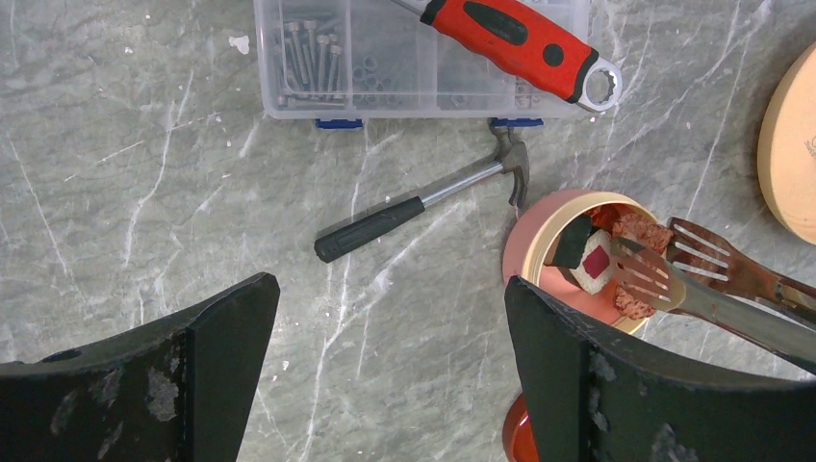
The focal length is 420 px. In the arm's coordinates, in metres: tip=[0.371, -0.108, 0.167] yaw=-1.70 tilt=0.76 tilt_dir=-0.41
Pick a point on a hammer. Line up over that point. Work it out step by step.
Hammer: at (355, 235)
Going straight down, the gripper lands at: (345, 224)
Error right in the picture ~ 0.007 m
Error up in the picture ~ -0.007 m
Picture right, in the arm's axes = (cos(yaw), sin(yaw)) = (cos(-1.70), sin(-1.70)) = (-0.129, -0.992)
Picture up, in the arm's axes = (-sin(yaw), cos(yaw)) = (0.992, -0.129)
Move = error right * picture right + error up * picture up = 0.007 * (-0.129, -0.992) + (-0.007) * (0.992, -0.129) = (-0.008, -0.006) m
Goal = tip + move = (0.371, -0.108) + (-0.008, -0.006) = (0.363, -0.114) m
Length of the move = sqrt((-0.008)**2 + (-0.006)**2) = 0.010 m
Lined up already (within 0.02 m)? 0.010 < 0.02, so yes
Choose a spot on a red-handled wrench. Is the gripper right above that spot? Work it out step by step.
Red-handled wrench: at (499, 28)
Going straight down, the gripper lands at: (345, 224)
Error right in the picture ~ 0.082 m
Error up in the picture ~ 0.117 m
Picture right, in the arm's axes = (cos(yaw), sin(yaw)) = (cos(-1.70), sin(-1.70)) = (-0.129, -0.992)
Picture up, in the arm's axes = (-sin(yaw), cos(yaw)) = (0.992, -0.129)
Move = error right * picture right + error up * picture up = 0.082 * (-0.129, -0.992) + 0.117 * (0.992, -0.129) = (0.105, -0.096) m
Goal = tip + move = (0.371, -0.108) + (0.105, -0.096) = (0.476, -0.204) m
Length of the move = sqrt(0.105**2 + (-0.096)**2) = 0.142 m
Lined up (within 0.02 m)? 0.142 >= 0.02, so no
